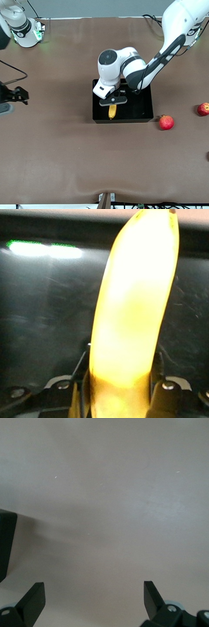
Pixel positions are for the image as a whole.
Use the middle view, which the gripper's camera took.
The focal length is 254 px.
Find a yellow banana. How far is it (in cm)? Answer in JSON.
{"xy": [133, 322], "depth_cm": 12.1}
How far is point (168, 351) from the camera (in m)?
0.26
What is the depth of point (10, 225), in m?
0.22
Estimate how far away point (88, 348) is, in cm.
16.4
